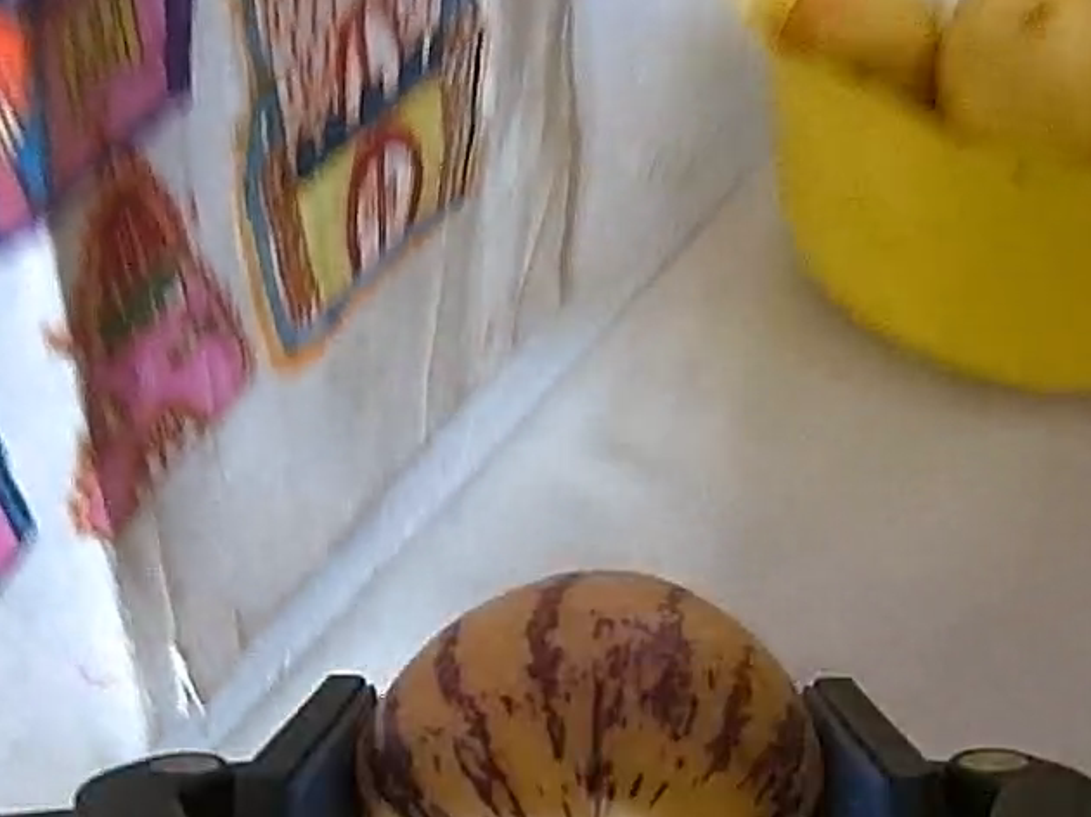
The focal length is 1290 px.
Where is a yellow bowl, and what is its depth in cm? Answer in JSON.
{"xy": [1027, 272], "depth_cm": 33.8}
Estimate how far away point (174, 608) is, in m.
0.22
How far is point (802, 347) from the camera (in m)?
0.40
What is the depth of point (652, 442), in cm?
35.8
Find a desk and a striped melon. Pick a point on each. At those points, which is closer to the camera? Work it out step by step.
Desk: pixel (750, 445), depth ~ 35.9 cm
Striped melon: pixel (589, 783), depth ~ 12.1 cm
Depths: 12.1 < 35.9
Answer: striped melon
